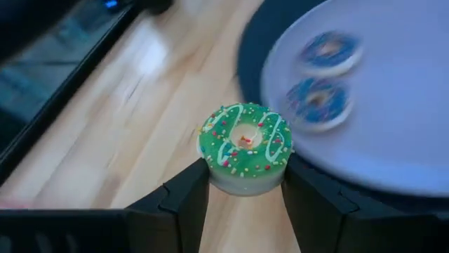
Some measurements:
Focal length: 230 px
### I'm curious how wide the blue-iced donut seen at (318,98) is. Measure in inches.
About 1.8in.

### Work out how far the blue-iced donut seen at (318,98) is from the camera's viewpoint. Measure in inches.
The depth is 6.8in.

